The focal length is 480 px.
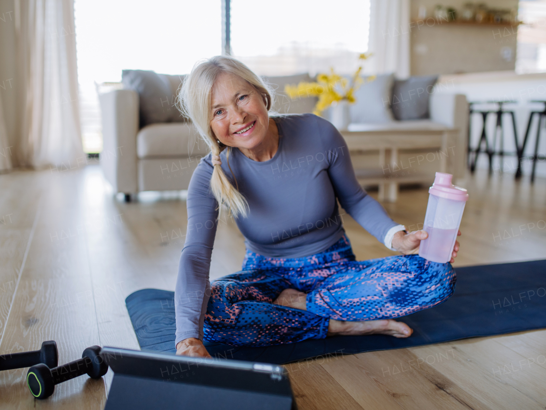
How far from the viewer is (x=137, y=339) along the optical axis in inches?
47.0

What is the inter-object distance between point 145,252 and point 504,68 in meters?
5.66

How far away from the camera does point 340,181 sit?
49.5 inches

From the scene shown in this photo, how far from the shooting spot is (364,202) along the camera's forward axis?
4.10 feet

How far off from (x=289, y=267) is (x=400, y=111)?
281 centimetres

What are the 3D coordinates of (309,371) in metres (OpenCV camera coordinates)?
(0.08, 0.36, 1.05)

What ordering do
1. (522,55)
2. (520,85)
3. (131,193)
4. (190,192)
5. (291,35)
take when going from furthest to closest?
1. (522,55)
2. (291,35)
3. (520,85)
4. (131,193)
5. (190,192)

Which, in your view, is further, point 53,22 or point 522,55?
point 522,55

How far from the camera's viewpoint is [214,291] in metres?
1.06

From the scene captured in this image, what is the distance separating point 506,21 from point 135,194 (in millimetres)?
4930

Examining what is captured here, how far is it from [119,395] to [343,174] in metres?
0.76

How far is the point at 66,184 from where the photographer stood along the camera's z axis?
144 inches

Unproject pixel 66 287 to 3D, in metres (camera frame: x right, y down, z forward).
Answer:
(-0.68, 0.27, 1.56)

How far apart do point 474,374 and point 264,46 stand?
184 inches

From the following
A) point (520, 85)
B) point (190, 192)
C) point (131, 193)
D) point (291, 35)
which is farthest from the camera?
point (291, 35)

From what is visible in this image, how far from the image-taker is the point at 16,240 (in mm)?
2117

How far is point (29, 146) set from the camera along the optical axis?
178 inches

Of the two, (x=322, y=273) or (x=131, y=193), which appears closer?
(x=322, y=273)

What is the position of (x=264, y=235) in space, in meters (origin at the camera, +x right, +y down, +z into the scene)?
(-0.02, 0.08, 1.25)

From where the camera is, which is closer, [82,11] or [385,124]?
[385,124]

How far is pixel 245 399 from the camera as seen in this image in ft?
2.28

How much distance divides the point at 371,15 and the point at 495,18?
61.6 inches

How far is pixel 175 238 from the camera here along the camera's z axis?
220 centimetres
